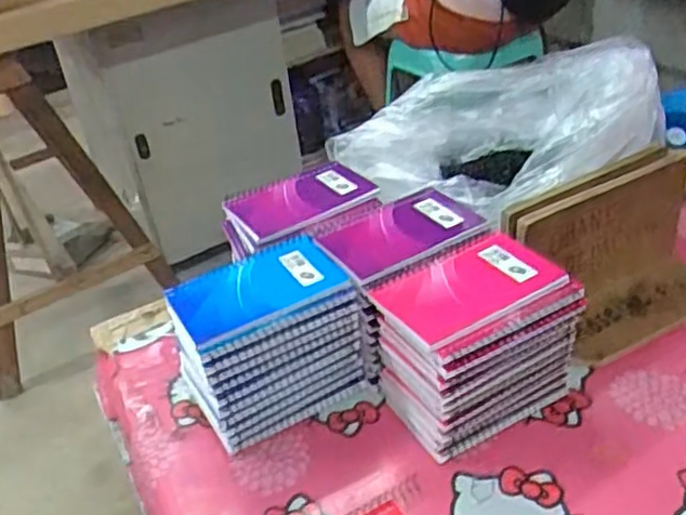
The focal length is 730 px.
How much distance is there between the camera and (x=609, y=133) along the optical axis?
64.5 centimetres

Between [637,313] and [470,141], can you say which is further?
[470,141]

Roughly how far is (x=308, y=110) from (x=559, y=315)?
68.85 inches

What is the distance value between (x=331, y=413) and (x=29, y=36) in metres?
1.148

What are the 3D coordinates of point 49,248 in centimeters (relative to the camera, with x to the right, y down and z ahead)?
(-86.0, -2.7, 215.0)

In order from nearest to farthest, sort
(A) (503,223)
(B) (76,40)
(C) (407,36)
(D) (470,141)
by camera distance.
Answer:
(A) (503,223), (D) (470,141), (B) (76,40), (C) (407,36)

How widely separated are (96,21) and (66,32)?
0.210 feet

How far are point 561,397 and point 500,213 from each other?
0.538 feet

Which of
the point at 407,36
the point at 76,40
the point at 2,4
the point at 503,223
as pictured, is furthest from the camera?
the point at 407,36

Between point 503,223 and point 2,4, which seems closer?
point 503,223

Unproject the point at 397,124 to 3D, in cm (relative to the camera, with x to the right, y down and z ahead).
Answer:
(5.5, -13.3, 73.7)

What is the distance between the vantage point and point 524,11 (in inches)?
59.99

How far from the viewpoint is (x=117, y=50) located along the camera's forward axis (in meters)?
1.592

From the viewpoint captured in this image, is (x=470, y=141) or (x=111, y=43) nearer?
(x=470, y=141)

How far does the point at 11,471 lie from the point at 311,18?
128.5 centimetres

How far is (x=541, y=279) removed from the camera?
0.556 m

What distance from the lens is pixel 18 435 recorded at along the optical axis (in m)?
1.610

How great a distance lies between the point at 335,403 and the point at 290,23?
1.462 metres

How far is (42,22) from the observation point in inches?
55.45

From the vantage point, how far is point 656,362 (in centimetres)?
62.5

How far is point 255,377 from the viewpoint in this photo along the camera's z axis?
57.9 centimetres

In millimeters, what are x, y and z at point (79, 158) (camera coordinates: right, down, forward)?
(-609, -229, 1698)

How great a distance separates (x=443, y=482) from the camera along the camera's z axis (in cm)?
55.7
